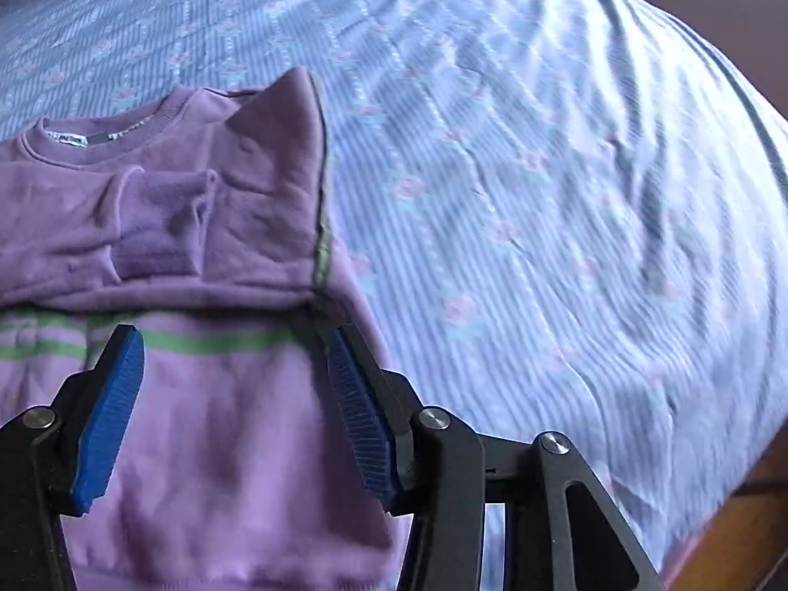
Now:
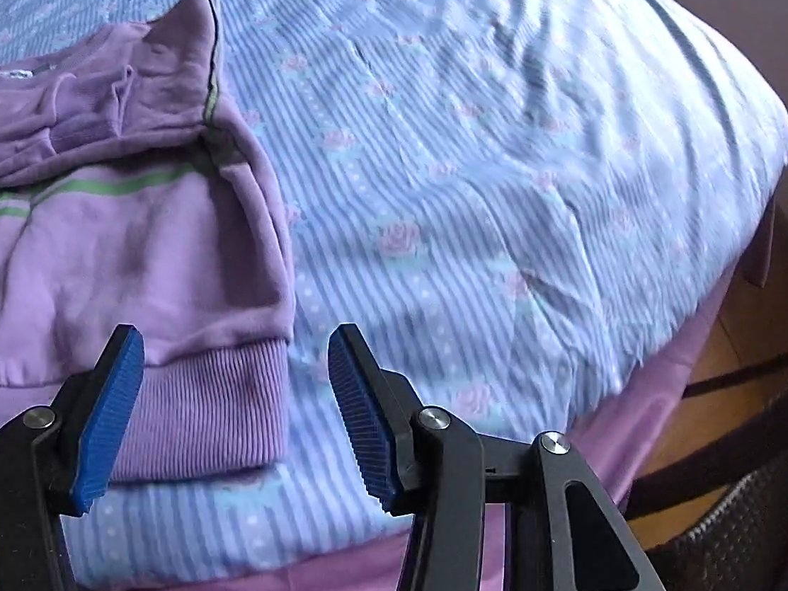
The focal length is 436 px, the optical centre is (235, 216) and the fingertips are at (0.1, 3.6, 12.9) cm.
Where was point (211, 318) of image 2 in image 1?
[309, 544]
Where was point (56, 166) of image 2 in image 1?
[121, 301]
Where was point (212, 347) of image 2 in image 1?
[310, 584]
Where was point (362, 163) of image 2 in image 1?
[482, 344]
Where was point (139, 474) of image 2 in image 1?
out of view
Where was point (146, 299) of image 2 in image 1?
[239, 522]
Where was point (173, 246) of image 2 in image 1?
[271, 457]
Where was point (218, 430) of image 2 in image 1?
out of view
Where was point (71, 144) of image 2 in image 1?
[138, 270]
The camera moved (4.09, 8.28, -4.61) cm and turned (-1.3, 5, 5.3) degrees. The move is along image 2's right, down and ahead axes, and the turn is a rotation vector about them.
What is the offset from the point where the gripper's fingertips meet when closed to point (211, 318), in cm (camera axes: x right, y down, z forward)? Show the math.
Same point in image 1: (309, 544)
Lens distortion: too large to triangulate
Estimated depth: about 18.8 cm
Right of the camera = (x - centre x) * depth / focal length = (211 - 235) * 18.8 / 436 = -1.0 cm
Down from the camera = (y - centre y) * depth / focal length = (318 - 216) * 18.8 / 436 = 4.4 cm
From the fingertips = (right, down, depth) - fingertips = (-1.0, 4.4, 18.8) - (0.1, 3.6, 12.9) = (-1.1, 0.8, 5.9) cm
Would the fingertips close on that exact spot? no
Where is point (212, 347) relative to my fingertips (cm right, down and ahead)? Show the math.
Same point in image 1: (310, 584)
Lens distortion: too large to triangulate
Estimated depth: about 17.4 cm
Right of the camera: about -1.0 cm
Down from the camera: about 5.4 cm
From the fingertips = (right, down, depth) - fingertips = (-1.0, 5.4, 17.4) - (0.1, 3.6, 12.9) = (-1.1, 1.8, 4.5) cm
Would the fingertips close on that exact spot? no
